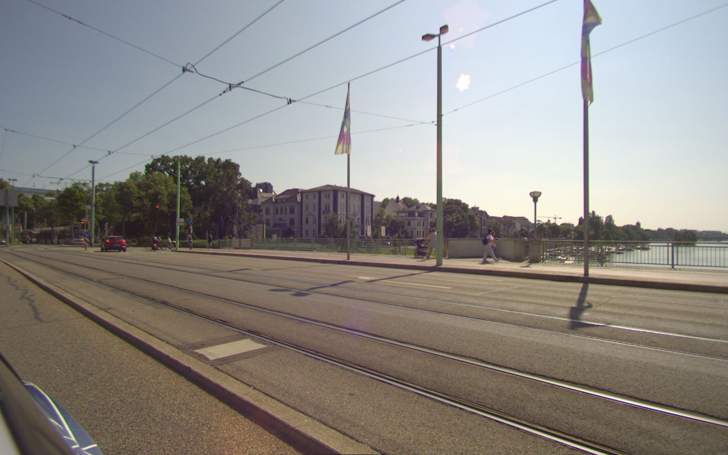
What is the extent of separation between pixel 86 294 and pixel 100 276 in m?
4.64

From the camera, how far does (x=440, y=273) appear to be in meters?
16.5

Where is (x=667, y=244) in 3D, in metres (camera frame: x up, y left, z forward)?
(-0.72, -12.54, 15.34)

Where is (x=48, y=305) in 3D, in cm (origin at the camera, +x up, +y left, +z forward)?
(-166, 669, 817)

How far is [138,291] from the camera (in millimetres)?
9536

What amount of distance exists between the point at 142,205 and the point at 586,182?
227 ft

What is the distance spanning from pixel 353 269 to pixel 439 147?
6845 millimetres

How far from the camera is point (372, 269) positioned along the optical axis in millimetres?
18678

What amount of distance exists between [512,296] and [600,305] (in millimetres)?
1870

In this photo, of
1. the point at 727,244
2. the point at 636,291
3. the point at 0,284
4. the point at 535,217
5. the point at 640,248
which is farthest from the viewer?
the point at 535,217

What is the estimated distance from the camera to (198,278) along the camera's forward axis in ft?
41.3

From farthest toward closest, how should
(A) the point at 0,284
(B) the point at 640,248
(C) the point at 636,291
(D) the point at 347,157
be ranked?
(D) the point at 347,157 > (B) the point at 640,248 > (A) the point at 0,284 > (C) the point at 636,291

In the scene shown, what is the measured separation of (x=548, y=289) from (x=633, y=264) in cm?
809

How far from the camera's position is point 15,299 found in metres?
9.06

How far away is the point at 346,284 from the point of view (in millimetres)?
10641

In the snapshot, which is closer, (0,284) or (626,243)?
(0,284)

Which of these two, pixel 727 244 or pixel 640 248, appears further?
pixel 640 248

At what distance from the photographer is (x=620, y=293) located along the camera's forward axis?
407 inches

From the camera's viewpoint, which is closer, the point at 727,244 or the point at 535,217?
the point at 727,244

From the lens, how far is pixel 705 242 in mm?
14668

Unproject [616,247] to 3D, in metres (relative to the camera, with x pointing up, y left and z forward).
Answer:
(-0.92, -11.36, 16.64)

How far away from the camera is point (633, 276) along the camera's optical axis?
13082 millimetres

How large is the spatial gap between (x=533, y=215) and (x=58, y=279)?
781 inches
